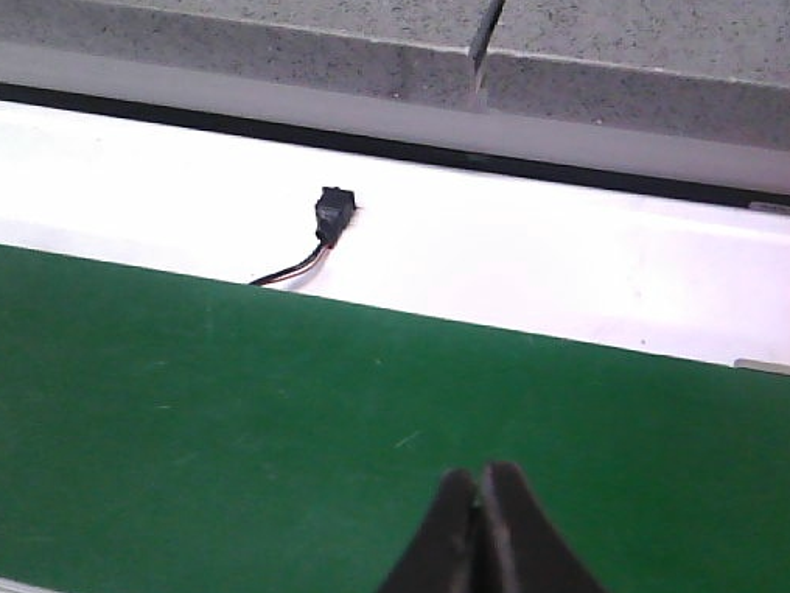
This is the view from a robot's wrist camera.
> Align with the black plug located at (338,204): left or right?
Left for the black plug located at (338,204).
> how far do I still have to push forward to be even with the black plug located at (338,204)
The black plug located at (338,204) is 0.37 meters ahead.
